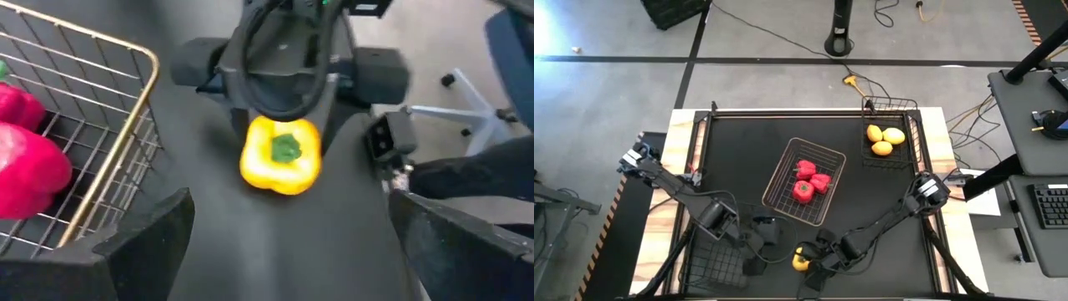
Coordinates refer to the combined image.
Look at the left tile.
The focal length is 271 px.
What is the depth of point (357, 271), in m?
0.285
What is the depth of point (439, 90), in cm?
150.1
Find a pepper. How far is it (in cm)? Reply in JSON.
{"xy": [281, 155], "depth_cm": 24.1}
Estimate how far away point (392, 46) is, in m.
1.571
